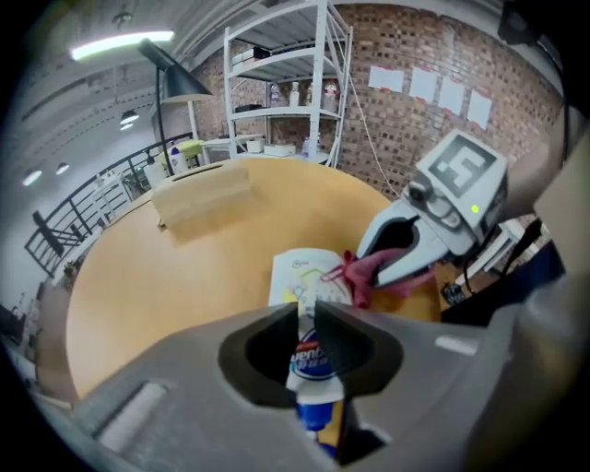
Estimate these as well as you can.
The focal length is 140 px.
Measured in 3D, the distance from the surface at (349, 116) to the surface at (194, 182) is 1.5 meters.
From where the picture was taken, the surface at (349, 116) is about 1.1 meters away.
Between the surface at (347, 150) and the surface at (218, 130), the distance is 2.3 meters.
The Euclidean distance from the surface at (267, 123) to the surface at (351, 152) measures 1.1 meters.
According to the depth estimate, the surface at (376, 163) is 1.2 meters from the camera.
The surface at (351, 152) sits 1.3 meters from the camera.
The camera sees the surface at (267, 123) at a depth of 1.4 meters.
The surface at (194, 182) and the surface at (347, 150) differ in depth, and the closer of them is the surface at (194, 182).
